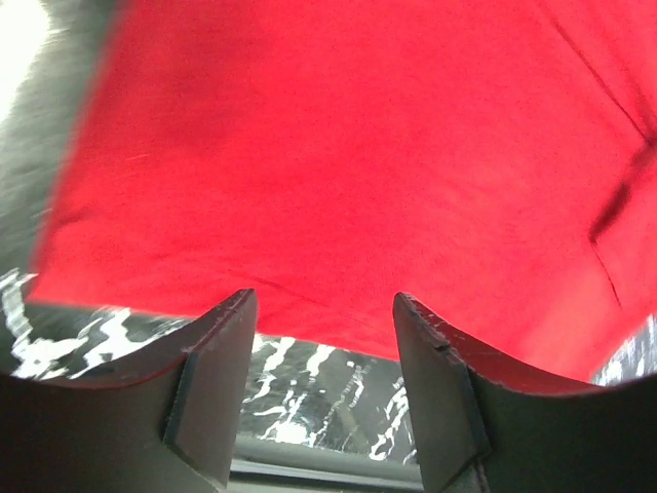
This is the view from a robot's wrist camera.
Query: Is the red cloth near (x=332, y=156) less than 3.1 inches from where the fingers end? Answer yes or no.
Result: no
